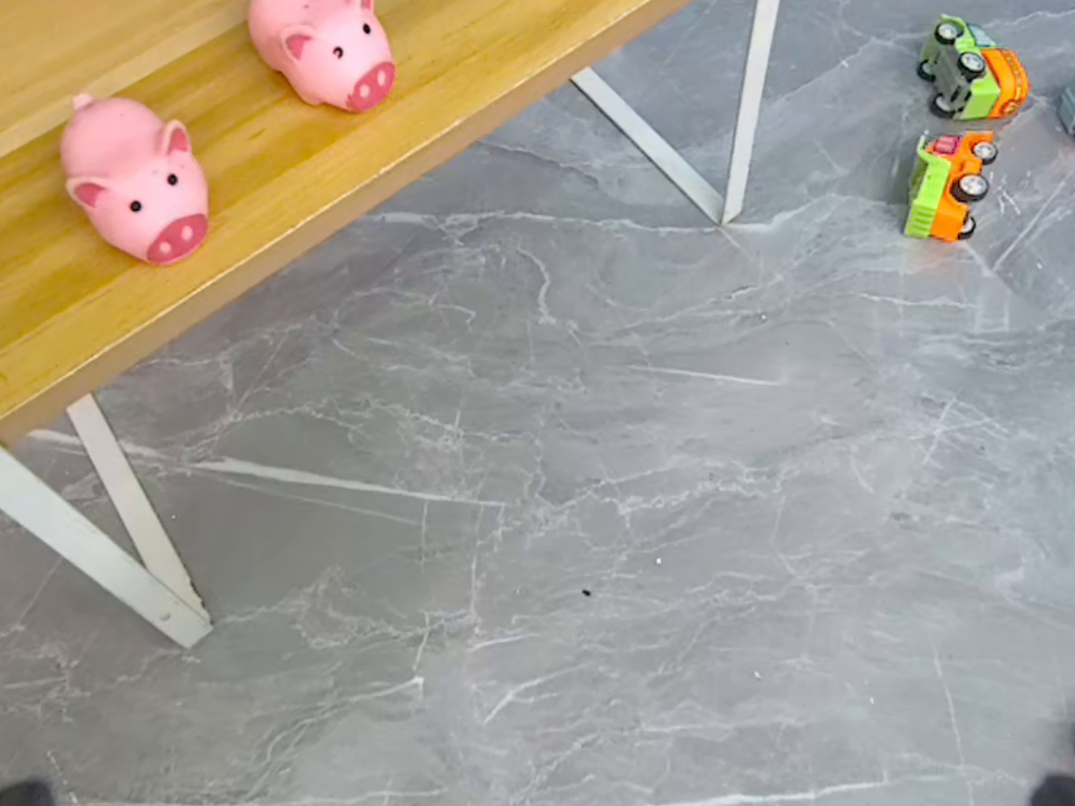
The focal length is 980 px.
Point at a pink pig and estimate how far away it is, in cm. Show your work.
Pixel: (136, 185)
Opposite edges: (129, 253), (138, 103)
Apparent size = √((138 - 129)² + (253 - 103)²) = 150 px
Physical size ≈ 3.8 cm
Distance = focal length × physical size / apparent size = 980 × 3.8 / 150 = 24.8 cm
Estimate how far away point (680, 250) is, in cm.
45.9
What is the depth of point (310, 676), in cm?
36.9
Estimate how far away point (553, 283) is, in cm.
45.3
